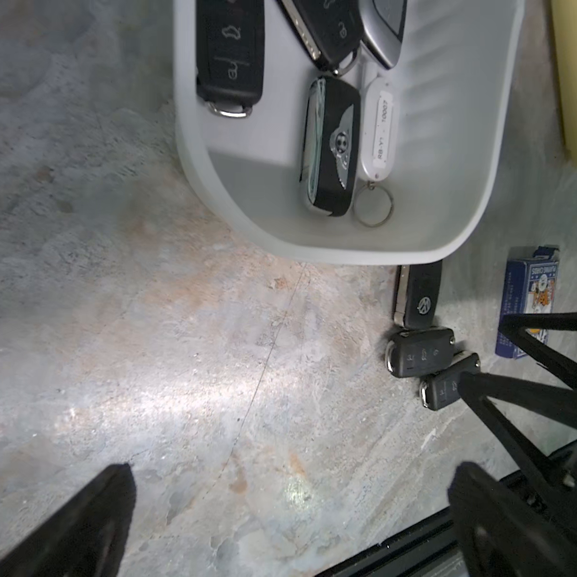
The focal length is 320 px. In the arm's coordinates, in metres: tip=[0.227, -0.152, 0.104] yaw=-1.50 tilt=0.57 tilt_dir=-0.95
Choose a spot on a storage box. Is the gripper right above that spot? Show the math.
Storage box: pixel (531, 279)
Going straight down, the gripper lands at: (205, 361)
Error right in the image ≈ 0.296 m
Error up in the image ≈ 0.023 m
Image right, in the arm's axes = (cos(yaw), sin(yaw)) = (cos(-1.50), sin(-1.50)) = (0.071, -0.997)
Image up, in the arm's axes = (-sin(yaw), cos(yaw)) = (0.997, 0.071)
Move = error right * image right + error up * image up = 0.296 * (0.071, -0.997) + 0.023 * (0.997, 0.071) = (0.044, -0.293) m
New position = tip + move = (0.227, -0.152) + (0.044, -0.293) = (0.271, -0.445) m
Length of the move = sqrt(0.044^2 + (-0.293)^2) = 0.296 m
Lined up (within 0.02 m)? 0.296 >= 0.02, so no
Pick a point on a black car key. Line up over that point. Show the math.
Black car key: pixel (418, 351)
Going straight down, the gripper lands at: (205, 361)
Error right in the image ≈ 0.154 m
Error up in the image ≈ -0.017 m (measured in the arm's xy plane; from this camera angle, the point appears above the landing spot)
Image right, in the arm's axes = (cos(yaw), sin(yaw)) = (cos(-1.50), sin(-1.50)) = (0.071, -0.997)
Image up, in the arm's axes = (-sin(yaw), cos(yaw)) = (0.997, 0.071)
Move = error right * image right + error up * image up = 0.154 * (0.071, -0.997) + (-0.017) * (0.997, 0.071) = (-0.006, -0.155) m
New position = tip + move = (0.227, -0.152) + (-0.006, -0.155) = (0.221, -0.307) m
Length of the move = sqrt((-0.006)^2 + (-0.155)^2) = 0.155 m
Lined up already (within 0.02 m)? 0.155 >= 0.02, so no
